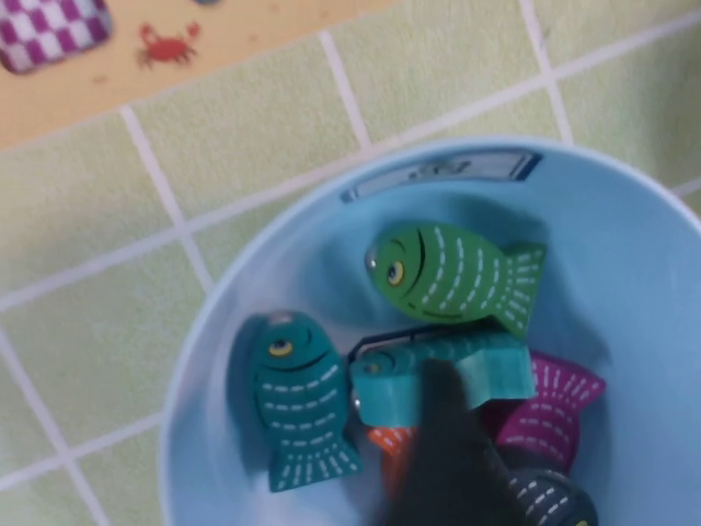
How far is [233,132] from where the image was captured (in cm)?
14.6

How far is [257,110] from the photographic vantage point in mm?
146

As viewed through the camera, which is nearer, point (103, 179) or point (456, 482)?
point (456, 482)

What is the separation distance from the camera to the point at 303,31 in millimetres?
143

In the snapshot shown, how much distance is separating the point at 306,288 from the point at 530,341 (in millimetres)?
55

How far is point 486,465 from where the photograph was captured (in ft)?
0.249

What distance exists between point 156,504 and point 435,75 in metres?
0.119

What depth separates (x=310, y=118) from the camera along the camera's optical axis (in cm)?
14.8

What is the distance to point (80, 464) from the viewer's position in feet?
0.509

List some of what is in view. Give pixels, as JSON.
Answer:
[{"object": "light blue bowl", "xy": [613, 273]}]

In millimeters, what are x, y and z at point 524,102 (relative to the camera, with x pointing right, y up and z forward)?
(41, 39, 154)

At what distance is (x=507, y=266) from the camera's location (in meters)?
0.146

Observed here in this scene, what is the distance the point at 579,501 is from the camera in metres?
0.146

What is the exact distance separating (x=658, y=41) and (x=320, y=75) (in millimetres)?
79

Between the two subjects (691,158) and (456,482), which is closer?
(456,482)

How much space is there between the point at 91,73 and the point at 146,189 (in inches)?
1.01

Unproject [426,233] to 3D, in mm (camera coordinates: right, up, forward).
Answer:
(18, 8, 142)
